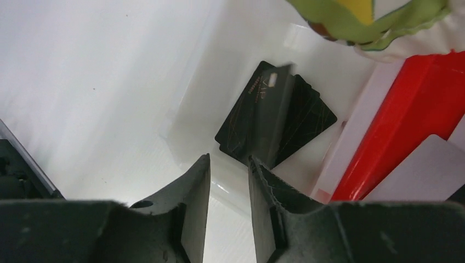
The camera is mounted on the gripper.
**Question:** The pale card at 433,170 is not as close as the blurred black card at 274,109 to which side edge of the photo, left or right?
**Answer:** left

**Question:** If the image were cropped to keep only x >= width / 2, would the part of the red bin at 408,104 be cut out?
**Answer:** no

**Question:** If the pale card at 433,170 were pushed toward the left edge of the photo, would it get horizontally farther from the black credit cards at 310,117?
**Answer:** no

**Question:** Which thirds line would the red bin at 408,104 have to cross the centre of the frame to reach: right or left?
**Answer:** left

